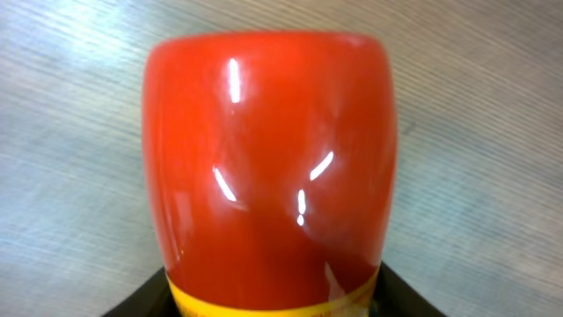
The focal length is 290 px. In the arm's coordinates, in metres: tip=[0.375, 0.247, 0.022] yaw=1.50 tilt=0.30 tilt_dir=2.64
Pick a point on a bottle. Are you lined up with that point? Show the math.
Bottle: at (270, 118)
Where the gripper would land: (269, 224)
Gap right in the image ~ -0.002 m
Gap up in the image ~ 0.047 m
Image right, in the arm's axes = (cos(yaw), sin(yaw)) = (cos(1.50), sin(1.50)) = (0.071, 0.997)
Image up, in the arm's axes = (-sin(yaw), cos(yaw)) = (-0.997, 0.071)
Move = gap right * image right + gap up * image up = -0.002 * (0.071, 0.997) + 0.047 * (-0.997, 0.071) = (-0.047, 0.001) m
Goal = tip + move = (0.375, 0.247) + (-0.047, 0.001) = (0.328, 0.248) m
Length of the move = sqrt((-0.047)**2 + 0.001**2) = 0.047 m
Lined up (within 0.02 m)? 0.047 >= 0.02, so no
